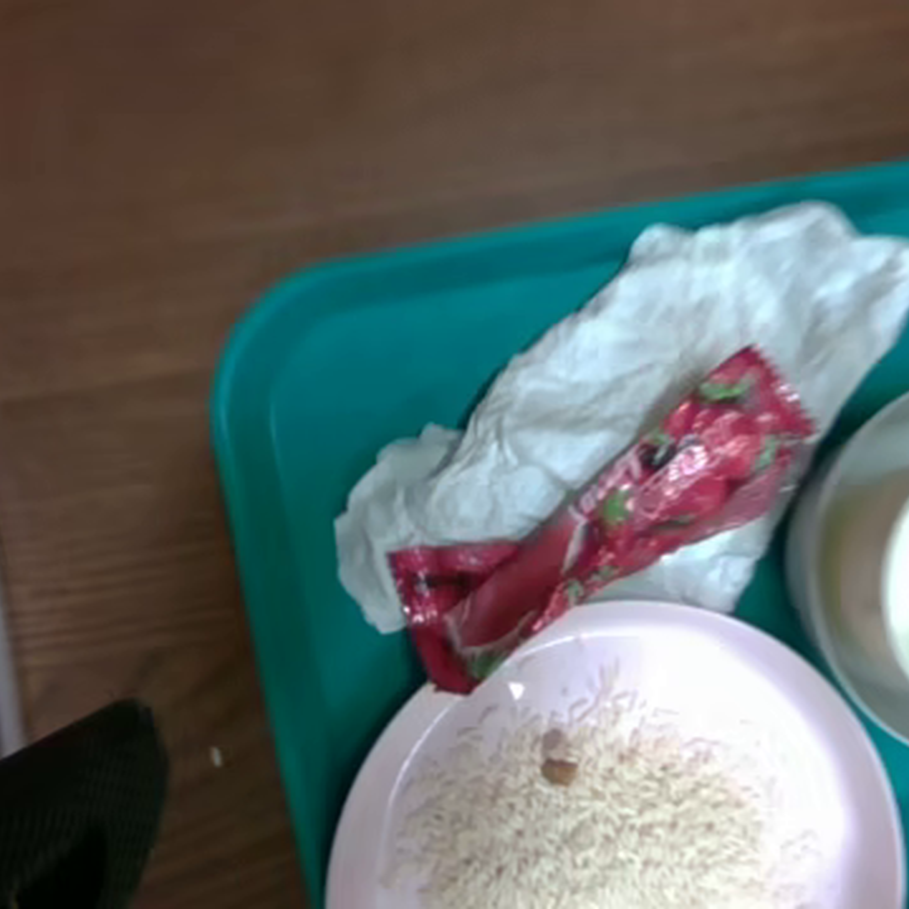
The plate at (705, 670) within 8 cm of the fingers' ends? Nope.
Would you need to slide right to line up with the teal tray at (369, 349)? Nope.
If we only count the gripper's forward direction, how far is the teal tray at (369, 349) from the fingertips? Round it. 19 cm.
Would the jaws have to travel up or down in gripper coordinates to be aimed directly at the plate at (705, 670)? Down.
